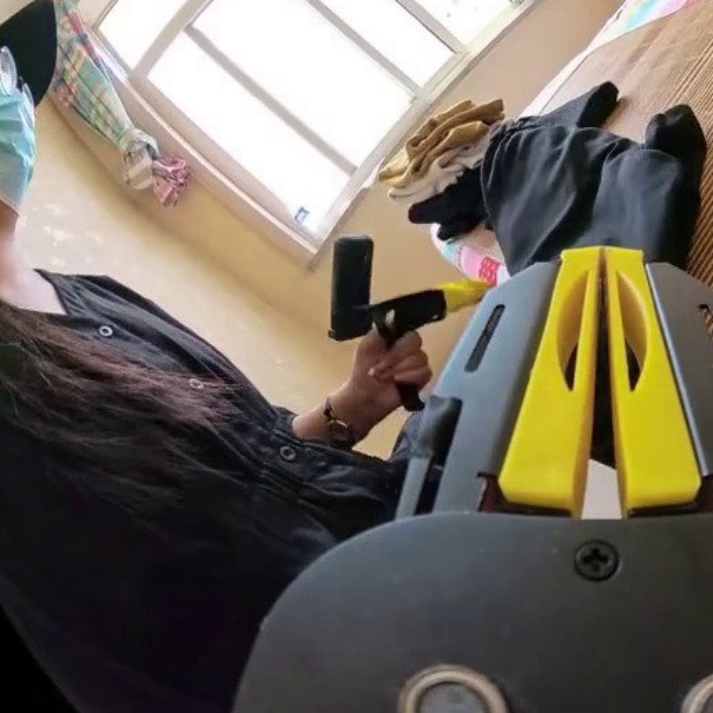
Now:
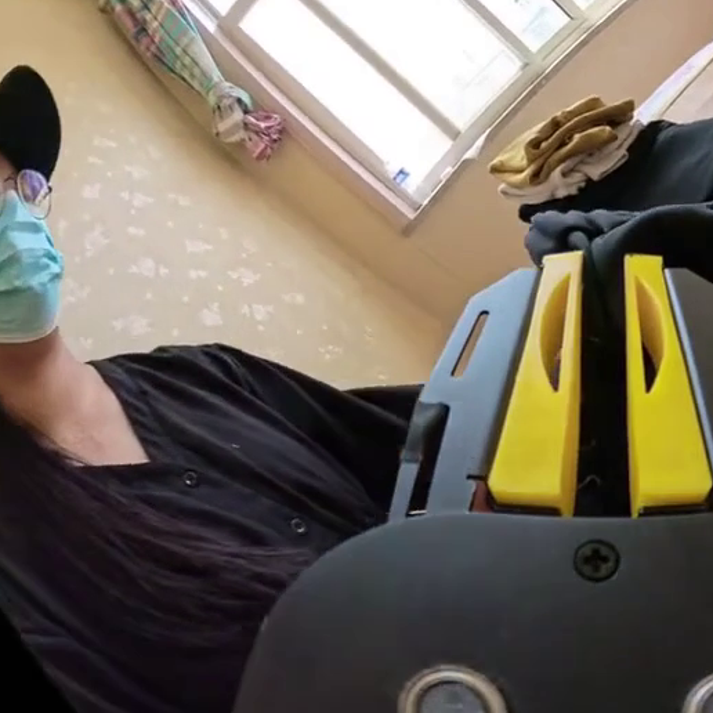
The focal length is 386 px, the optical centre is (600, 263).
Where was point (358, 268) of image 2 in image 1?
[267, 309]
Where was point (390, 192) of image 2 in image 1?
[292, 231]
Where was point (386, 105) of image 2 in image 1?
[284, 146]
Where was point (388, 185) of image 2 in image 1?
[290, 225]
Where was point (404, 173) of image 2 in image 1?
[304, 211]
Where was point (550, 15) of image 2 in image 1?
[434, 51]
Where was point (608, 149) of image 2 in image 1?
[482, 142]
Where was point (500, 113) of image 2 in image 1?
[392, 144]
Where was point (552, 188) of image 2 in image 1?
[433, 181]
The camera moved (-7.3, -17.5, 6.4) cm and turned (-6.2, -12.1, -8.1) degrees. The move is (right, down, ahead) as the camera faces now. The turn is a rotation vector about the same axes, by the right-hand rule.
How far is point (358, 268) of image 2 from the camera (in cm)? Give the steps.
In image 1: (267, 309)
Lens distortion: too large to triangulate
Depth by eye ≈ 161.8 cm
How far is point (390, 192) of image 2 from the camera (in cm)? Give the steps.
In image 1: (292, 231)
Lens distortion: too large to triangulate
Depth by eye ≈ 165.6 cm
